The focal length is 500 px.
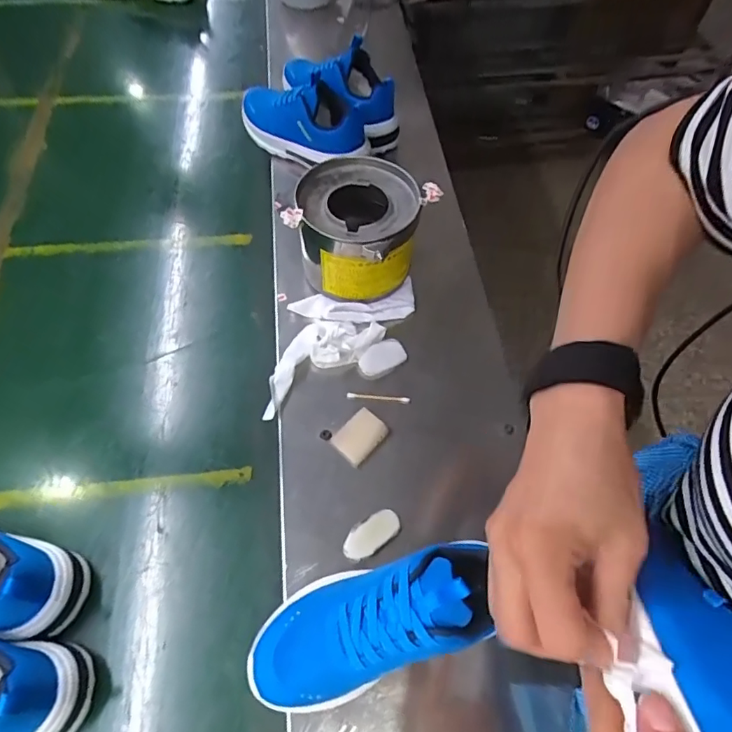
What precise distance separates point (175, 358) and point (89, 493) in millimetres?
182

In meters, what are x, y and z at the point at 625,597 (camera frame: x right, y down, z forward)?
(0.119, 0.107, 0.230)

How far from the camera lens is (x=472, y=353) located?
609 millimetres

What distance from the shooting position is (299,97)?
669mm

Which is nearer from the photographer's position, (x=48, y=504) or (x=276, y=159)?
(x=48, y=504)

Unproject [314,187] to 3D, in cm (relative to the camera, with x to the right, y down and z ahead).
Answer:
(-5.9, -20.5, 57.7)

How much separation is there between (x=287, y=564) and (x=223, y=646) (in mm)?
92

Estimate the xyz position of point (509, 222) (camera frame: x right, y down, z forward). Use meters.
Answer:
(0.513, -0.511, 1.786)

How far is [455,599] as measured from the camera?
353 mm

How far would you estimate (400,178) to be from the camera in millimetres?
595

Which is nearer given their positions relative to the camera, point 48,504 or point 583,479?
point 583,479

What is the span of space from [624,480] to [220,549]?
0.39 meters

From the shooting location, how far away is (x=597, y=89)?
67.64 inches

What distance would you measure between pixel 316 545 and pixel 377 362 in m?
0.21

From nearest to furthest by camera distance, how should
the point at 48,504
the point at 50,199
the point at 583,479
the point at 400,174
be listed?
the point at 583,479 → the point at 48,504 → the point at 400,174 → the point at 50,199

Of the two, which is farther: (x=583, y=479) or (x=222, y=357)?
(x=222, y=357)

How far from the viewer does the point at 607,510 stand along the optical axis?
0.731 ft

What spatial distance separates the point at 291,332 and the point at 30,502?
12.79 inches

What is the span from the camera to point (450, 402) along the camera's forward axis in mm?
564

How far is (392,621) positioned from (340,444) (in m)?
0.20

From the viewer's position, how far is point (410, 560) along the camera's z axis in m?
0.39

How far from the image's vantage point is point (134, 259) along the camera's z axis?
67.2cm

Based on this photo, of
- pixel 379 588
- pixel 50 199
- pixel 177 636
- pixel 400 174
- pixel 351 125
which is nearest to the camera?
pixel 379 588
